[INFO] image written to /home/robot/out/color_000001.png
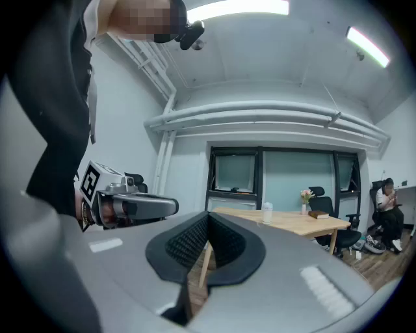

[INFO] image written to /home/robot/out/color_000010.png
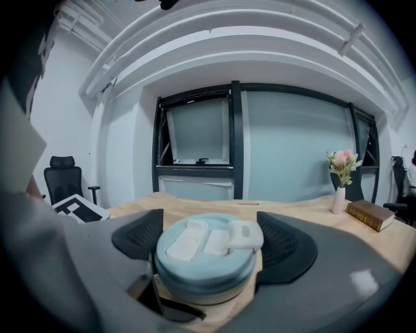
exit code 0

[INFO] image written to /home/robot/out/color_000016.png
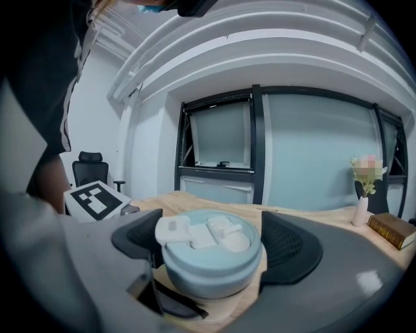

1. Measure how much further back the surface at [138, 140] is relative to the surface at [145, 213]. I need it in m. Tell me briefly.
Roughly 1.17 m farther from the camera.
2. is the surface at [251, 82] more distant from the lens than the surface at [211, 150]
no
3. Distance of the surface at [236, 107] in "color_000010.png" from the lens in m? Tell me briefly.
Maybe 0.82 m.
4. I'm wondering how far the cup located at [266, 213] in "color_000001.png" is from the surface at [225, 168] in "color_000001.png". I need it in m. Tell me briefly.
About 1.35 m, straight-line.
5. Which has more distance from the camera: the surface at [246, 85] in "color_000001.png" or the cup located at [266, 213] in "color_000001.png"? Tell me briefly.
The surface at [246, 85] in "color_000001.png", by depth.
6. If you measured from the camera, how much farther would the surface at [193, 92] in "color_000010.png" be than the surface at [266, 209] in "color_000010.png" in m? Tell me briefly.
Around 0.50 m deeper.
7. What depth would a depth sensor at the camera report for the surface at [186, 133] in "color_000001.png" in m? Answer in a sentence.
It's roughly 1.92 m from the lens.
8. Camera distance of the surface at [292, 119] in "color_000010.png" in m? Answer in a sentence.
That's 0.78 m.
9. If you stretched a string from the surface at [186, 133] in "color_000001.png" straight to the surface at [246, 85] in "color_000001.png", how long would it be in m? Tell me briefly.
Around 1.63 m.
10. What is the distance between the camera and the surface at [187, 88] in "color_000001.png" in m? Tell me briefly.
Estimated at 1.89 m.
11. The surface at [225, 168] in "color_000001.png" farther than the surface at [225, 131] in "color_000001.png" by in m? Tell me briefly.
About 0.33 m further away.
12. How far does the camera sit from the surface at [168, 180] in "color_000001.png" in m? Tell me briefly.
1.81 m, roughly.
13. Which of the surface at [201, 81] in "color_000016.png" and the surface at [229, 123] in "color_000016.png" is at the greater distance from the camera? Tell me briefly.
Looks like the surface at [229, 123] in "color_000016.png".
